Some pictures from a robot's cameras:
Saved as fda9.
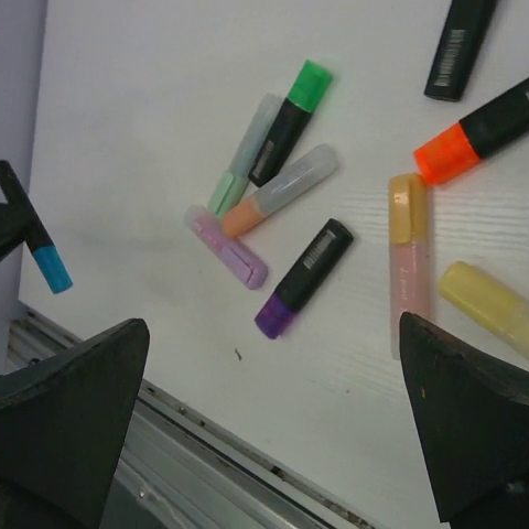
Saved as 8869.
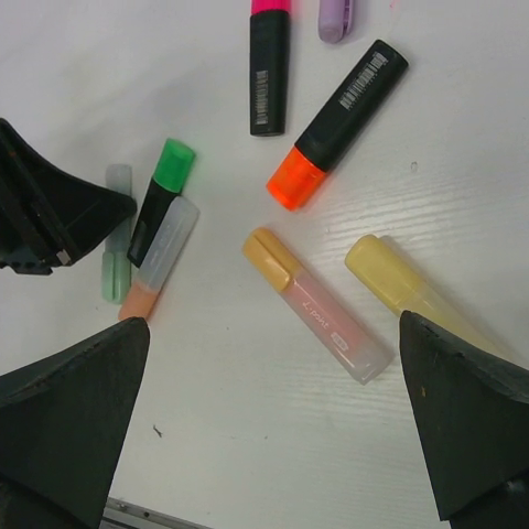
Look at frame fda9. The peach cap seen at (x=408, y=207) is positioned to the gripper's right.
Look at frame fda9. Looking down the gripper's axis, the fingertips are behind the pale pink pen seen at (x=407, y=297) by 7.7 centimetres.
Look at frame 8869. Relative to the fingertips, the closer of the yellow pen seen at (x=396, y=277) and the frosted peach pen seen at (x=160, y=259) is the yellow pen.
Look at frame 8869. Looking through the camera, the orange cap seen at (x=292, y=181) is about 25.8 centimetres away.
